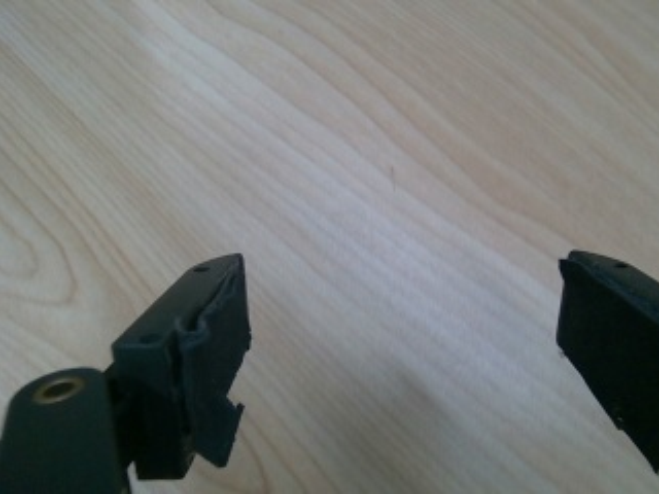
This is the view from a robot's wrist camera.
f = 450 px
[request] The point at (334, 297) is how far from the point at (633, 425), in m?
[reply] 0.088 metres
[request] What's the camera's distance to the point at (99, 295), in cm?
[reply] 13.5 centimetres
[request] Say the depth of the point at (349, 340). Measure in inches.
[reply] 5.4 inches
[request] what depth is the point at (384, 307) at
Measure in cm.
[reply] 14.2 centimetres
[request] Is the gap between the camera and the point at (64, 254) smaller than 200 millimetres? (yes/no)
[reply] yes
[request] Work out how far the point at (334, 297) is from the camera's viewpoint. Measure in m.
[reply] 0.141 metres
